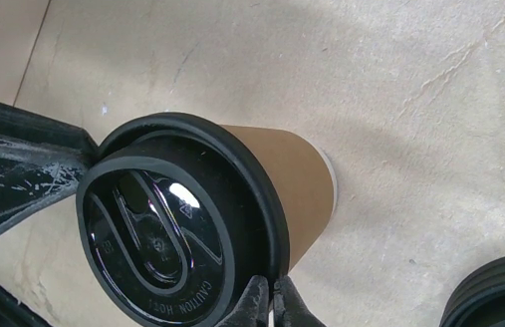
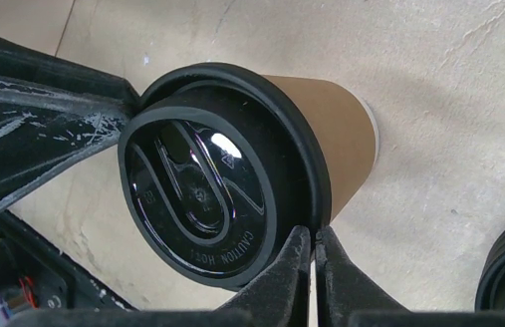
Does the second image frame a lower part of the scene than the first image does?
Yes
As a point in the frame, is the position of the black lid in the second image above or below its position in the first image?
Above
